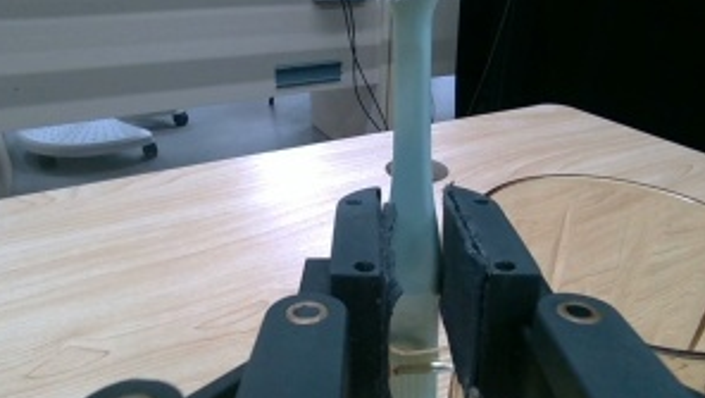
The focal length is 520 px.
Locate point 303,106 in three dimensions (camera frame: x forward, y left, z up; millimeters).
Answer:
(2454, 230, 441)

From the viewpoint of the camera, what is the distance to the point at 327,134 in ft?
7.01

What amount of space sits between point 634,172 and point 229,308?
332mm

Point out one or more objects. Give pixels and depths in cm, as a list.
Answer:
- pale toothbrush (415, 96): 10.4 cm
- cup (677, 275): 15.1 cm

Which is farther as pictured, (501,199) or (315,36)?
(315,36)

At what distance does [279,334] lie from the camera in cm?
6.6

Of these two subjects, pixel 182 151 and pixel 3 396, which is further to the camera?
pixel 182 151

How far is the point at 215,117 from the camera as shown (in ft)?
7.54

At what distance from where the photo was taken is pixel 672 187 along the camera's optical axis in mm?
387

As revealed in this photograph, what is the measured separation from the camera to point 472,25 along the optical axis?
1.43 meters

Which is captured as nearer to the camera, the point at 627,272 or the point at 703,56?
the point at 627,272

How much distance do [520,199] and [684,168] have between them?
34.7cm

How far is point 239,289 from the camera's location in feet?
0.88

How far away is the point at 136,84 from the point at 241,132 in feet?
2.69

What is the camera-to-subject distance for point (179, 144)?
2.04 meters

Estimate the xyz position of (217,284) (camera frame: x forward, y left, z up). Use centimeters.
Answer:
(27.1, 7.1, -4.5)

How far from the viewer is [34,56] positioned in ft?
4.00

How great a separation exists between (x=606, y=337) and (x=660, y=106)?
1.40 m
